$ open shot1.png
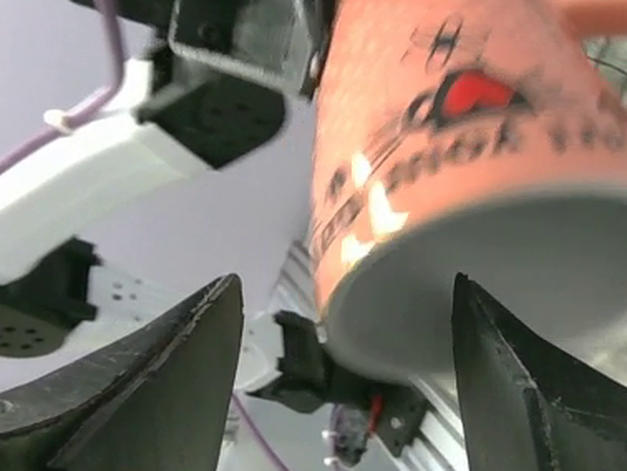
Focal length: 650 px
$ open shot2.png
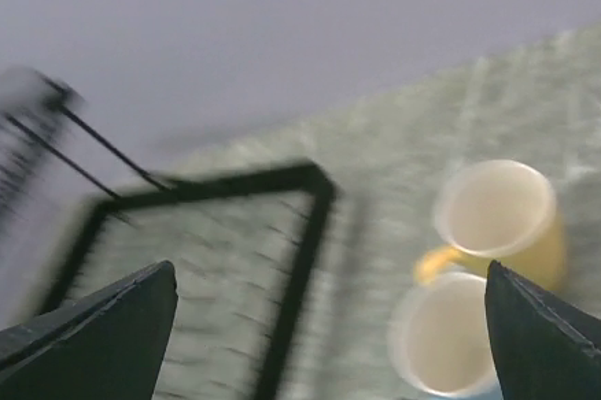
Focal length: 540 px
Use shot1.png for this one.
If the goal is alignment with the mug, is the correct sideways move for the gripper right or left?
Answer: Right.
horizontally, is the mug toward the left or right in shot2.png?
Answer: Right.
